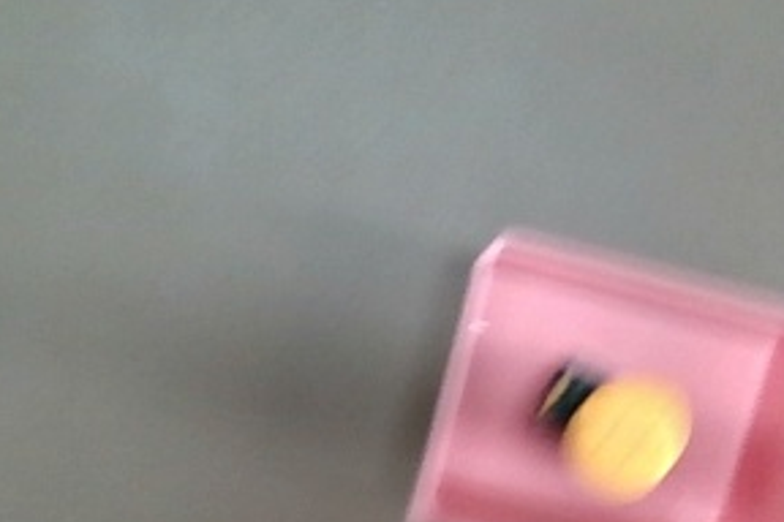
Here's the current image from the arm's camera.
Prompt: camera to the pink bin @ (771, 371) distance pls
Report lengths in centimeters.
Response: 42.8 cm, roughly.

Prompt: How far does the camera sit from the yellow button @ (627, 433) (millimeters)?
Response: Somewhere near 361 mm.

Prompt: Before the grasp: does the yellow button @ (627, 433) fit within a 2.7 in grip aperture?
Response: Yes

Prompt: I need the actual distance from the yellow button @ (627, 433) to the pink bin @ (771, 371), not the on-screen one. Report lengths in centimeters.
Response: roughly 10.2 cm

